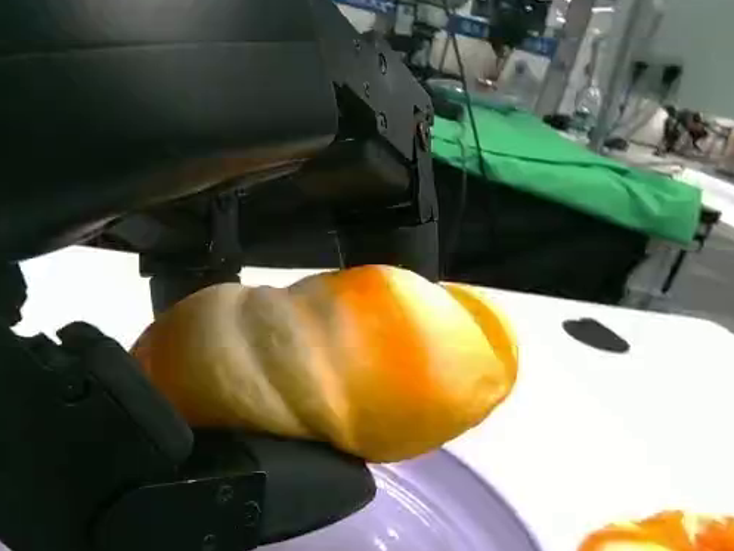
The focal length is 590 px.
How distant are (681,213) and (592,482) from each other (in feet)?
2.05

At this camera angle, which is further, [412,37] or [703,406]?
[412,37]

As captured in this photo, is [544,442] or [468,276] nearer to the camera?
[544,442]

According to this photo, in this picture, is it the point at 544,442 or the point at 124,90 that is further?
the point at 544,442

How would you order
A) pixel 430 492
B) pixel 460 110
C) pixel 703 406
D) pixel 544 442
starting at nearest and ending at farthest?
pixel 430 492 < pixel 544 442 < pixel 703 406 < pixel 460 110

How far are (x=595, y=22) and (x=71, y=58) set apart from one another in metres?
6.66

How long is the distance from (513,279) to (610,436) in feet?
1.59

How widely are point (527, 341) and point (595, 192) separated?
1.367 ft

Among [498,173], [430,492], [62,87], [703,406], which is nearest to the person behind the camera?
[62,87]

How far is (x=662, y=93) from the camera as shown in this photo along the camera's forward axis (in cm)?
126.8

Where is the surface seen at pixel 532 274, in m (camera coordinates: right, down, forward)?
(0.233, -0.002, 0.832)

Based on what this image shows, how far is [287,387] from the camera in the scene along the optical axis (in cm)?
10.2

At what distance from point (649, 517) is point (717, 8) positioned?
1.17 metres

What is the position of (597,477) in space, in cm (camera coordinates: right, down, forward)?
(12.6, 11.1, 31.7)

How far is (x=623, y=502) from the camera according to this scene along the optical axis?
0.986 ft

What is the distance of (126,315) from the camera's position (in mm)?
367

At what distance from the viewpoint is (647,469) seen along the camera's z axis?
0.34m

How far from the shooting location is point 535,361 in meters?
0.44

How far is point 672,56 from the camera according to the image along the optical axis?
1.23 meters

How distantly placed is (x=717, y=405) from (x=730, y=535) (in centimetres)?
22.1

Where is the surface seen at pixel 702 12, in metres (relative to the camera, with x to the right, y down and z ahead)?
(0.647, -0.510, 1.158)

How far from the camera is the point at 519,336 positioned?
1.573 feet

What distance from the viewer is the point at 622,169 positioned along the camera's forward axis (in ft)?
2.83
